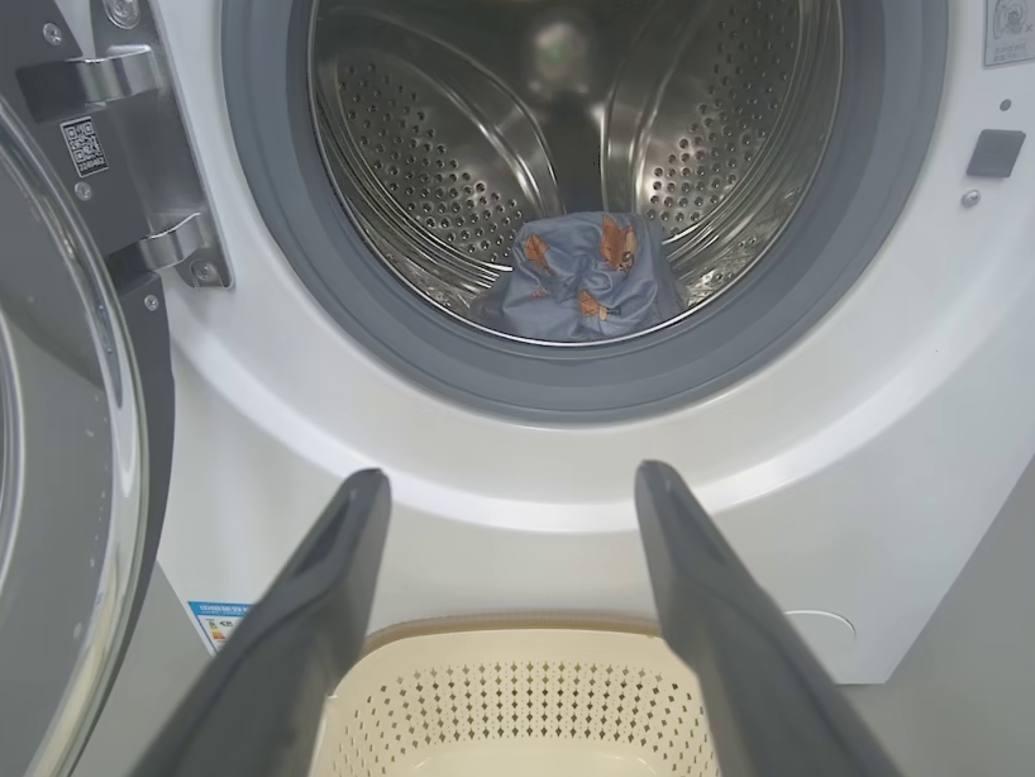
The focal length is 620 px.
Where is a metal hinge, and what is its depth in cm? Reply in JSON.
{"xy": [122, 84], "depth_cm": 24.4}
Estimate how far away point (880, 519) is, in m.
0.391
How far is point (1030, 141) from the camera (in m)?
0.275
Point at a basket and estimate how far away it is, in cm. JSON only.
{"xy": [505, 735], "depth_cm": 48.4}
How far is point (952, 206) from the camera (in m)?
0.294
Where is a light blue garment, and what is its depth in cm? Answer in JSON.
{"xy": [588, 286], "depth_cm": 46.4}
